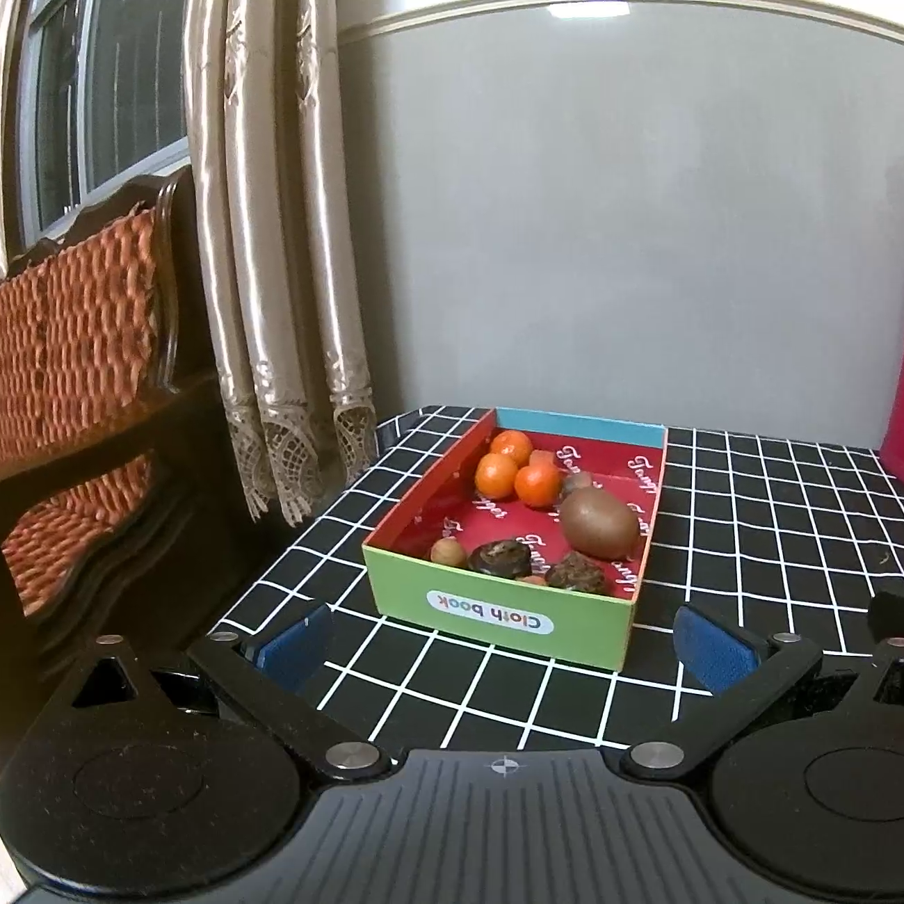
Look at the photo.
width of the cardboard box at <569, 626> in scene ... 0.188 m
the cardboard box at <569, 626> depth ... 0.279 m
